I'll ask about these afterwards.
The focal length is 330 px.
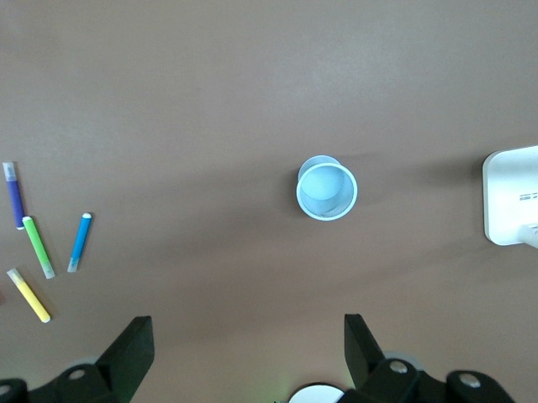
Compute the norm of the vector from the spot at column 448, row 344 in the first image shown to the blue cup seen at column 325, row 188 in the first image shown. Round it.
~0.41m
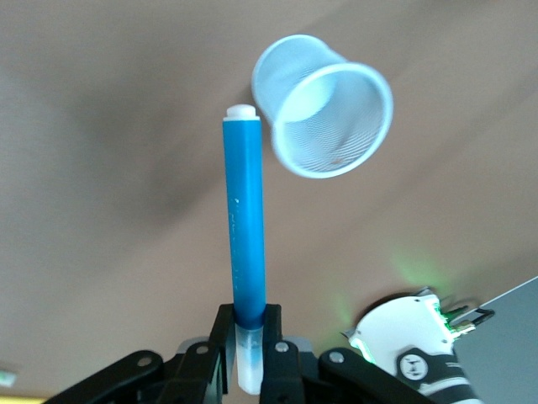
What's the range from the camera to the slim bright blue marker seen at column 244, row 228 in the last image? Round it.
~0.14m
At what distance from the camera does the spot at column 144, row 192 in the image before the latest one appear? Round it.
~0.61m
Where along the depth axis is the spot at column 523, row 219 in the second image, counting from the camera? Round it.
~0.54m
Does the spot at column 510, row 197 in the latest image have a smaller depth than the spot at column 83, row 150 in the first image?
yes
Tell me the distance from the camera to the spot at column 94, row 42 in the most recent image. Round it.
~0.25m
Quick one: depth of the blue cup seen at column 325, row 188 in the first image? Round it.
~0.58m
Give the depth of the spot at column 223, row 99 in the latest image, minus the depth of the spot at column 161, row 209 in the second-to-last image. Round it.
-0.31m
